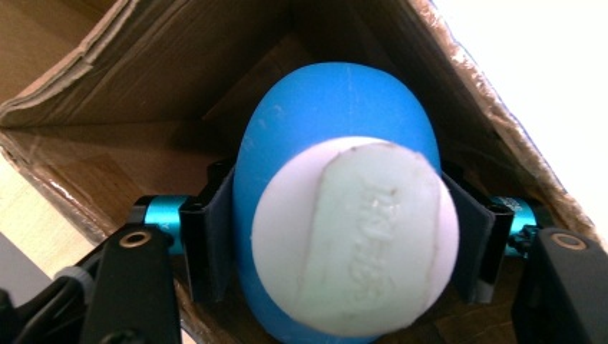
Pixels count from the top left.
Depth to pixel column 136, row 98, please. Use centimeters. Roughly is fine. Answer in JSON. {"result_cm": 12}
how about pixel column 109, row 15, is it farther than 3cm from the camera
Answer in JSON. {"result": true}
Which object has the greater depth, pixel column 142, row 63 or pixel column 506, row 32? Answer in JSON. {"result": "pixel column 506, row 32"}
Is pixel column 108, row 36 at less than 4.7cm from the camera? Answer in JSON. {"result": false}
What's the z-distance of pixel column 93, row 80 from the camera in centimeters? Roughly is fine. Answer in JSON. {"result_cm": 8}
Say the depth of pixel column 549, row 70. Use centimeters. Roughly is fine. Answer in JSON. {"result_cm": 23}
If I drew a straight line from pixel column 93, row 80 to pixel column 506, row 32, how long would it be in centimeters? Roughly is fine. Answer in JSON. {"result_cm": 26}
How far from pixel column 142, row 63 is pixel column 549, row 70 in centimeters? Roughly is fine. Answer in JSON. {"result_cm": 27}
